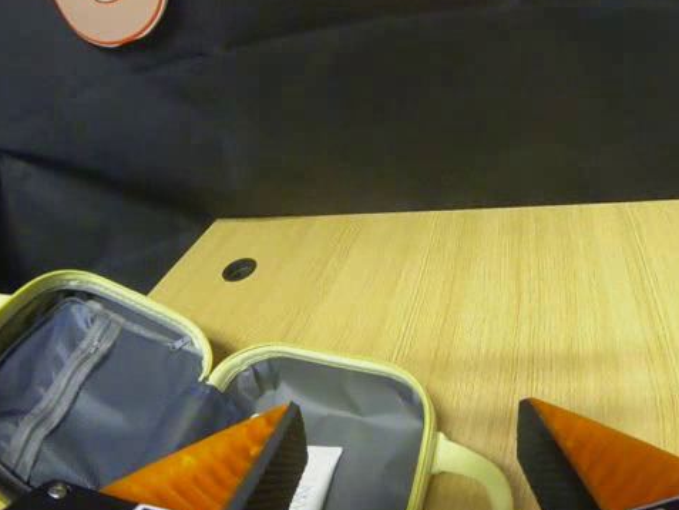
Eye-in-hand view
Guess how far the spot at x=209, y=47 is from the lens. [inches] 18.7 inches
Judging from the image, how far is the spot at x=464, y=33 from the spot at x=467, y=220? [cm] 28.5 centimetres
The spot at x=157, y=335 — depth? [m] 0.441 metres
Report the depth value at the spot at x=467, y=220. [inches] 23.2 inches
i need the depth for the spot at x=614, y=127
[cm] 42.0 centimetres
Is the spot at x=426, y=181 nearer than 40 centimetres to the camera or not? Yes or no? No
